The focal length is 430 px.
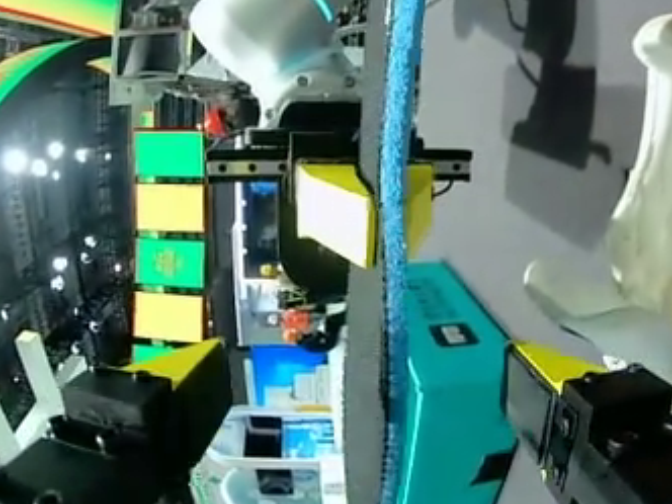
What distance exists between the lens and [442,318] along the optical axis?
0.571 metres

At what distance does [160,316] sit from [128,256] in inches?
48.58

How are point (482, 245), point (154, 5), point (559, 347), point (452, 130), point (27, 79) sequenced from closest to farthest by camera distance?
point (559, 347) < point (482, 245) < point (452, 130) < point (154, 5) < point (27, 79)

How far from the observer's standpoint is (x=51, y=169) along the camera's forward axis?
5226mm

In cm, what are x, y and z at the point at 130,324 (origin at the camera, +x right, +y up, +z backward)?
(-377.6, -142.5, -718.8)

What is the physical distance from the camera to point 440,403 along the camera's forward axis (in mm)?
436

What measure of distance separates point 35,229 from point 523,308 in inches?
254.80

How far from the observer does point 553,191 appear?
408mm

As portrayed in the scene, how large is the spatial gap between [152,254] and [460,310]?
24.608ft

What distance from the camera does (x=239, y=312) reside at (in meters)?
7.318

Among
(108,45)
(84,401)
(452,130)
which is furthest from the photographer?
(108,45)

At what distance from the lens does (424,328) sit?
0.546 metres

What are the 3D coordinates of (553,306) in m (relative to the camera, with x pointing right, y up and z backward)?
(0.087, -0.025, -0.158)

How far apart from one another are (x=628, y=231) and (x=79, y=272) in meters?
7.611

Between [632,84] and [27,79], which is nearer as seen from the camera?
[632,84]

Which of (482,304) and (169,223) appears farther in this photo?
(169,223)

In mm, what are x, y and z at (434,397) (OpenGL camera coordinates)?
(100, -158, -432)

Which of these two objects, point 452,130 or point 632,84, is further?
point 452,130

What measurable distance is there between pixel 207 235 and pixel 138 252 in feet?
4.524

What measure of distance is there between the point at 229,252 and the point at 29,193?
353.8 cm

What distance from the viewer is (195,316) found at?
7.292m

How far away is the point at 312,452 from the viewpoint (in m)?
5.851

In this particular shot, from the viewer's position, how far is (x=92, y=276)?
6.678 m
